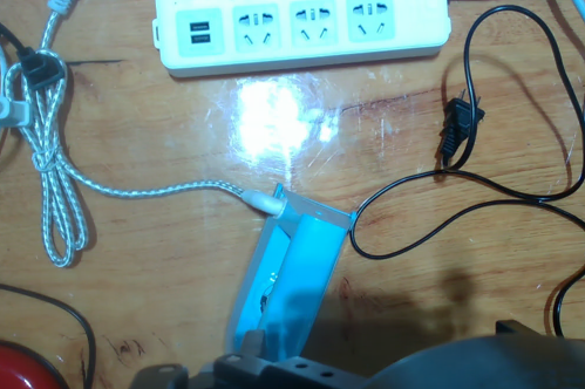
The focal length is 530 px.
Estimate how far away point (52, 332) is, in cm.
42.8
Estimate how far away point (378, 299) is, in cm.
42.7
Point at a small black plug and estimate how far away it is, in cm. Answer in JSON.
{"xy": [41, 69], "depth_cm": 39.2}
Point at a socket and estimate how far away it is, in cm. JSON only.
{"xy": [256, 18], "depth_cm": 39.0}
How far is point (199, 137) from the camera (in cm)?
42.3
